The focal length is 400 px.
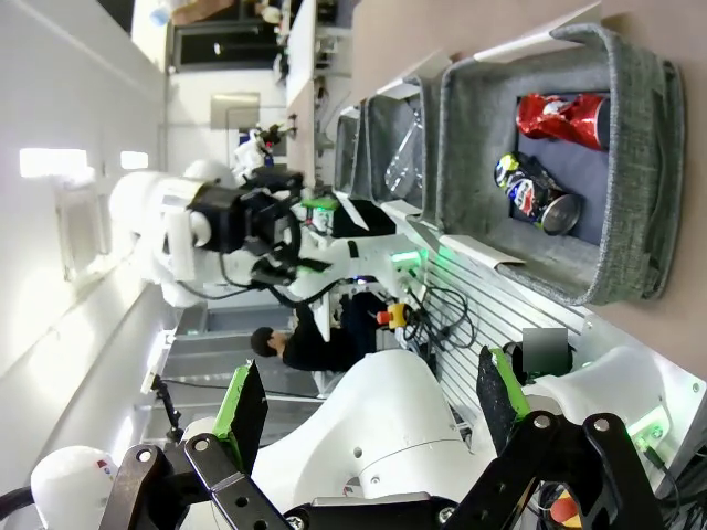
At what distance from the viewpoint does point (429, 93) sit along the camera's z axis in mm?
525

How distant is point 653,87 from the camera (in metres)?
0.220

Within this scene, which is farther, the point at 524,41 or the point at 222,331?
the point at 222,331

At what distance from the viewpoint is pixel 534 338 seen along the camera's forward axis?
2.040ft

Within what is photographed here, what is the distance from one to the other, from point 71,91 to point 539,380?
12.646 ft

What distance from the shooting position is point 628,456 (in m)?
0.074

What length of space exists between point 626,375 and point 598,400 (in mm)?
69

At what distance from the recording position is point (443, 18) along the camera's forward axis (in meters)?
0.597

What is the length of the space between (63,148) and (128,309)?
2.017 metres

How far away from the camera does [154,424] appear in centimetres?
378.1

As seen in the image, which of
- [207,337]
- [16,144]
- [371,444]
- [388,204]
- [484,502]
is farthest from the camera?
[207,337]

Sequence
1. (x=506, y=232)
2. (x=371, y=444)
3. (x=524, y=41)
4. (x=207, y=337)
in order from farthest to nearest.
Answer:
1. (x=207, y=337)
2. (x=506, y=232)
3. (x=371, y=444)
4. (x=524, y=41)

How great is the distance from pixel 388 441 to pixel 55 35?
3706 mm

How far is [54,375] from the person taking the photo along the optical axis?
7.089 feet

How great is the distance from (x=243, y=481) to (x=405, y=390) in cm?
32.0

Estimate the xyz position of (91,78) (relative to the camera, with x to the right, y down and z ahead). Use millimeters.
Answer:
(-2509, -1949, 3050)

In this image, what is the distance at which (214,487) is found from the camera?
83 millimetres

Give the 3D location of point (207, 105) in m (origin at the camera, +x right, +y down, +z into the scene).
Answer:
(-2.121, -2.615, 5.513)

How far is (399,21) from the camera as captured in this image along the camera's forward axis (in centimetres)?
76.0

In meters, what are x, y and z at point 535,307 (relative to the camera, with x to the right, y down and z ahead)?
(0.346, 0.056, 0.683)

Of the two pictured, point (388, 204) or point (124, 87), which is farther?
point (124, 87)

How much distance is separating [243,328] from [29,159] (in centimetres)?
415.0

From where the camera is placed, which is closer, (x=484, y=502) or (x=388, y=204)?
(x=484, y=502)
